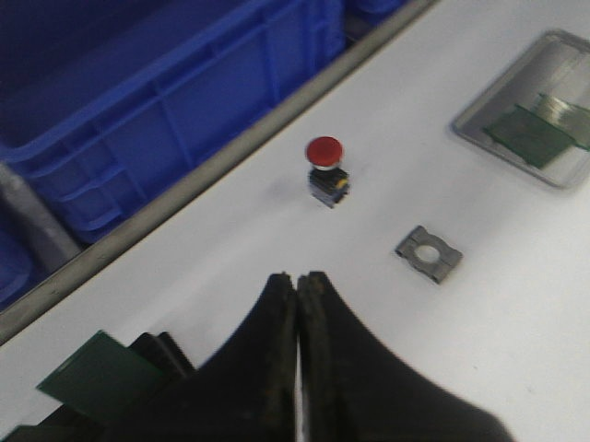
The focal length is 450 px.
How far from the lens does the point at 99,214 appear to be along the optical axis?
456 mm

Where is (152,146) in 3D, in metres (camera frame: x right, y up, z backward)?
(-0.139, 0.054, -0.443)

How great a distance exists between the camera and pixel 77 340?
0.45 m

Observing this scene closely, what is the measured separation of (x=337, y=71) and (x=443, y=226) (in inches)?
10.05

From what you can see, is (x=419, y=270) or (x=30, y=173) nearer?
(x=30, y=173)

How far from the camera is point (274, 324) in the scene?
86mm

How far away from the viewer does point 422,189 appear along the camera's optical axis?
0.50 meters

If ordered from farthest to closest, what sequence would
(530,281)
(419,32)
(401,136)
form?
(419,32), (401,136), (530,281)

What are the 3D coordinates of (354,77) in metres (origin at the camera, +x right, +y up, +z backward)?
(0.080, 0.169, -0.618)

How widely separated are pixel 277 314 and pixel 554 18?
2.352ft

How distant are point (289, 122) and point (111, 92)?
257 mm

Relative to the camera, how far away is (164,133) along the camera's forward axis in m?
0.44

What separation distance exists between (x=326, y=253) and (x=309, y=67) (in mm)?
239

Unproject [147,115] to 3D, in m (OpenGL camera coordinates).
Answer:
(-0.133, 0.078, -0.411)

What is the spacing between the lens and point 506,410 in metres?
0.37

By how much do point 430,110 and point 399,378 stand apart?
0.54 metres

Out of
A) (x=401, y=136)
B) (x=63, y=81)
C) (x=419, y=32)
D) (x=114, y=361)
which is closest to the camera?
(x=114, y=361)

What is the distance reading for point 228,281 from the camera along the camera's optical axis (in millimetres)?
464

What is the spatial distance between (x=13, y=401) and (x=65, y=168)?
0.22 m

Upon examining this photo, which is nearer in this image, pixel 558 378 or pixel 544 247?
pixel 558 378

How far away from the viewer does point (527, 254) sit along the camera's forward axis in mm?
442

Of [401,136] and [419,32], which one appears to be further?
[419,32]

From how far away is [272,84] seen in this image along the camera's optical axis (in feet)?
1.71
